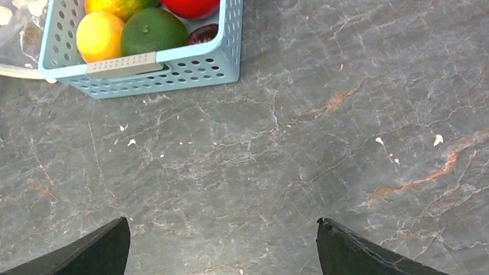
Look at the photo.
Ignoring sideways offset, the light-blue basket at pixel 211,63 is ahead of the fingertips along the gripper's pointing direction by 21.3 cm.
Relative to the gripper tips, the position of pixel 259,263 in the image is lower.
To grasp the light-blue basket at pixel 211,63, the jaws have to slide left.
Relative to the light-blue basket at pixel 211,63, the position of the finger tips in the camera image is lower.
